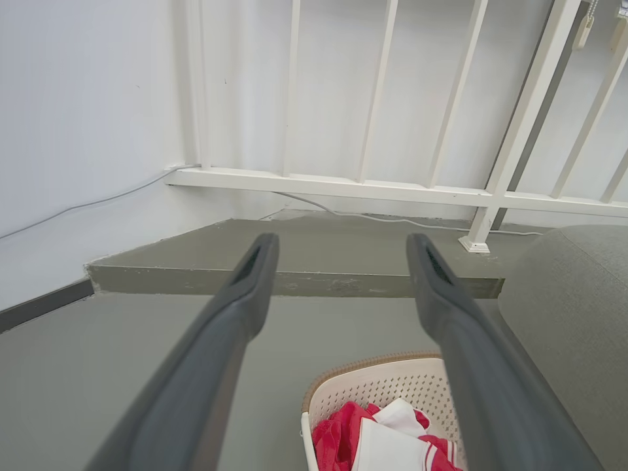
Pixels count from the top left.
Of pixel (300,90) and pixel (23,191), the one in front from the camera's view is pixel (23,191).
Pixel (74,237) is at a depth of 26.6 in.
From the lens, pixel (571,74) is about 34.3 in away.
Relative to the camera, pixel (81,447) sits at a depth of 19.4 in.
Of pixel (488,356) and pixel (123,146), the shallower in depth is pixel (488,356).
